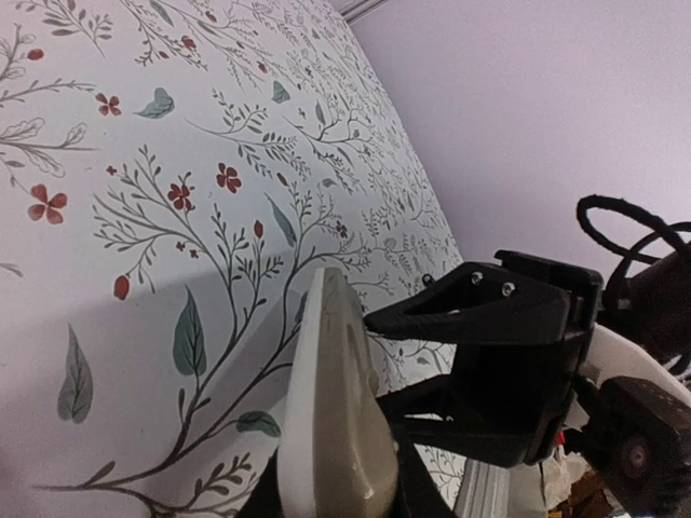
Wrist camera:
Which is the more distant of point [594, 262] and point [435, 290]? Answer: Point [594, 262] is the farther one.
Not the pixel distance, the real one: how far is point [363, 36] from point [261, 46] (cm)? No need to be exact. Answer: It's about 56 cm.
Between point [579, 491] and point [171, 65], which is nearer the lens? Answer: Point [171, 65] is closest.
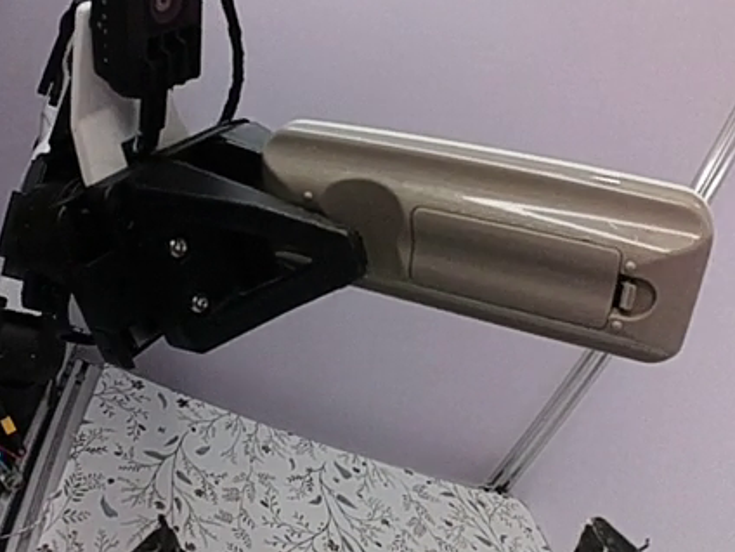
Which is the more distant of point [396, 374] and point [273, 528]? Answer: Point [396, 374] is the farther one.
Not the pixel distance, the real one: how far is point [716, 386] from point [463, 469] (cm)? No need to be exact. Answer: It's about 46 cm.
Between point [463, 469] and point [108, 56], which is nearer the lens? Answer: Point [108, 56] is closest.
